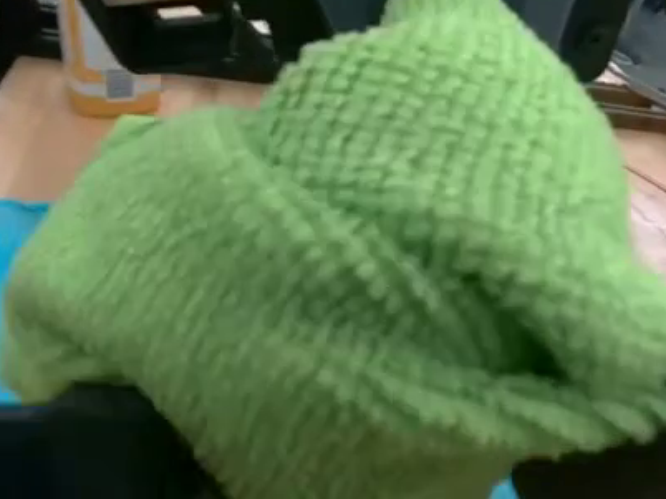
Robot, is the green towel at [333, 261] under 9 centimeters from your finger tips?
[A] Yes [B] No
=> A
